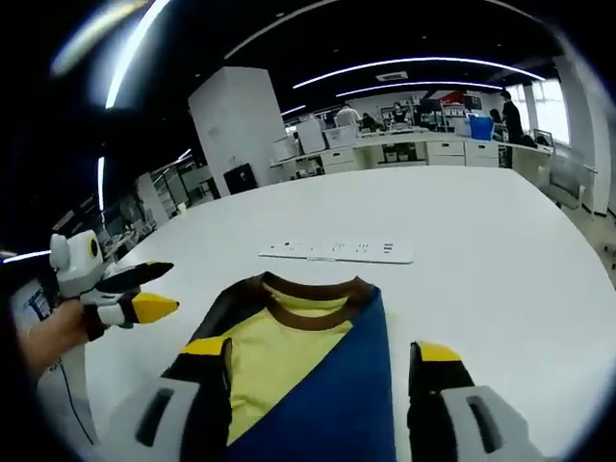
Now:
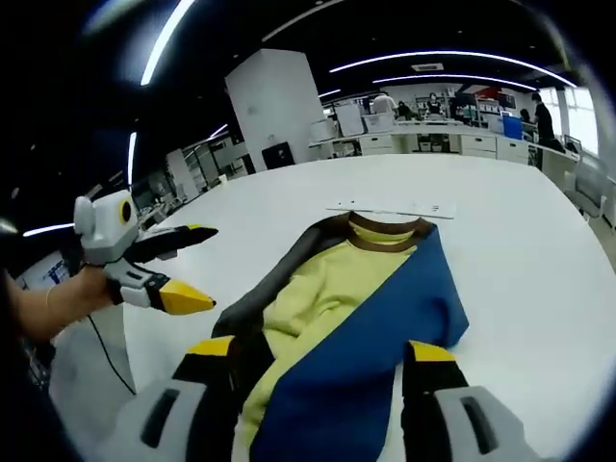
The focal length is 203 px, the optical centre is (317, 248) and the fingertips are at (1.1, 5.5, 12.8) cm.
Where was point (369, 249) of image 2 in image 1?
[289, 325]
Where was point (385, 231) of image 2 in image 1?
[312, 297]
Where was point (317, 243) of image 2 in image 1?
[229, 313]
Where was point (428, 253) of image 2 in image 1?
[368, 330]
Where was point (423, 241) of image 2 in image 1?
[360, 314]
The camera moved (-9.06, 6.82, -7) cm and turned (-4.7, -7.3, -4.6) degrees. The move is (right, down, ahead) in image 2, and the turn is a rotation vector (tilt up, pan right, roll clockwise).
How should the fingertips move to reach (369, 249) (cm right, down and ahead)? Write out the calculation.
Match in image 1: (289, 325)
Lens distortion: small
Corrected for the turn = (289, 325) rotated by (4.7, 7.3, 4.6) degrees = (310, 304)
Disparity in x = 310 - 369 = -59 px
Pixels from centre = 310 - 317 = -7 px
Depth = (focal length * move right - pixels from centre * move ahead) / disparity = (203 * (-9.06) - (-7) * (-7)) / (-59) = (-1839.18 - 49) / (-59) = -1888.18 / (-59) = 32.0 cm
Right of the camera = (x - centre x) * depth / focal length = (369 - 317) * 32.0 / 203 = 8.2 cm
Down from the camera = (y - centre y) * depth / focal length = (249 - 248) * 32.0 / 203 = 0.2 cm
Offset = (right, down, depth) - fingertips = (8.2, 0.2, 32.0) - (1.1, 5.5, 12.8) = (7.1, -5.3, 19.2) cm
Between the fingers? no
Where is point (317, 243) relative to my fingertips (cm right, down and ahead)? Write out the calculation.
Match in image 1: (229, 313)
Lens distortion: too large to triangulate
Estimated depth ~ 33.0 cm
Right of the camera = (x - centre x) * depth / focal length = (317 - 317) * 33.0 / 203 = 0.0 cm
Down from the camera = (y - centre y) * depth / focal length = (243 - 248) * 33.0 / 203 = -0.8 cm
Offset = (right, down, depth) - fingertips = (0.0, -0.8, 33.0) - (1.1, 5.5, 12.8) = (-1.1, -6.3, 20.2) cm
Between the fingers? no
